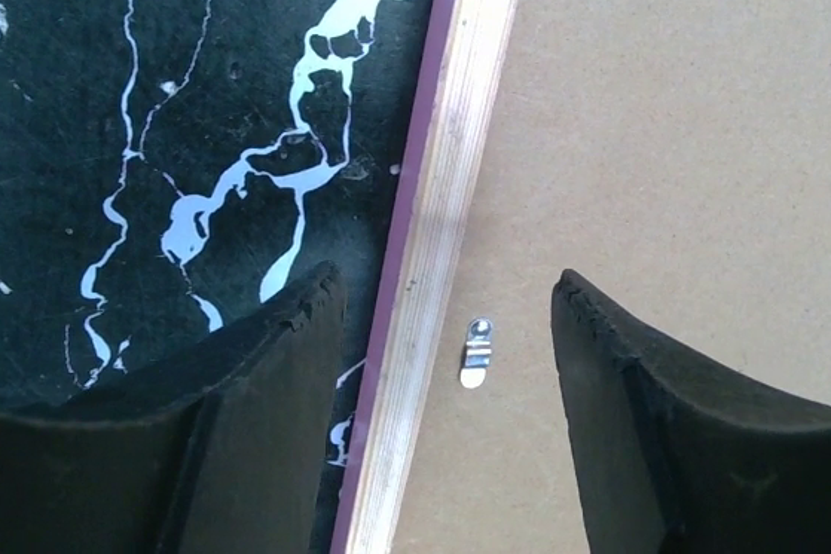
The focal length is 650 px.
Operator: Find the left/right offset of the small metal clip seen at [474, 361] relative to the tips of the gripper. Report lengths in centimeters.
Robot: Right by 0.8 centimeters
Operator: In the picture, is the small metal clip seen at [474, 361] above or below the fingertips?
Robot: Below
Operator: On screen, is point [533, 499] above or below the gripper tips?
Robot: Below
